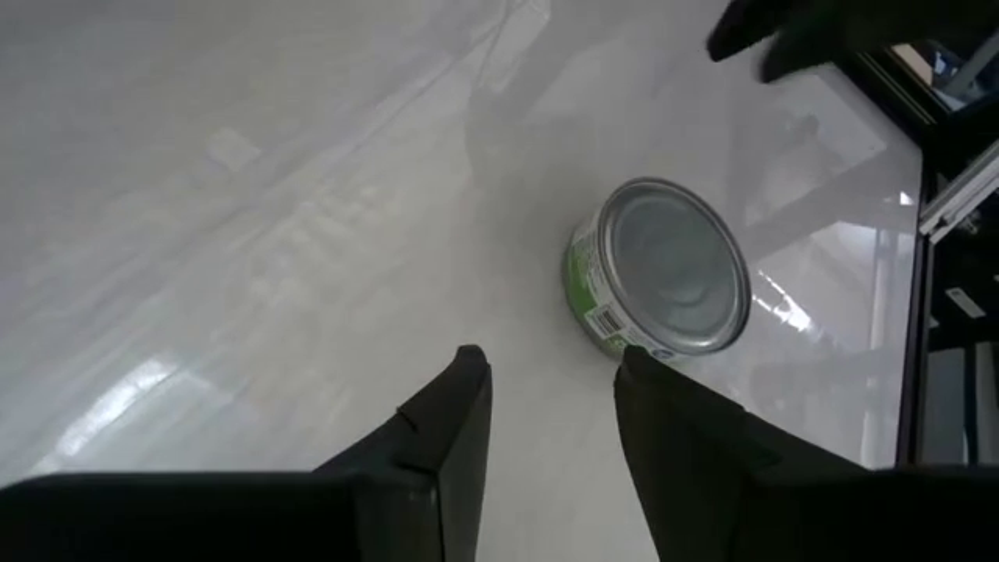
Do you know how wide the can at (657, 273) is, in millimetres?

80 millimetres.

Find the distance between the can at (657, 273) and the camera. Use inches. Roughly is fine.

9 inches.

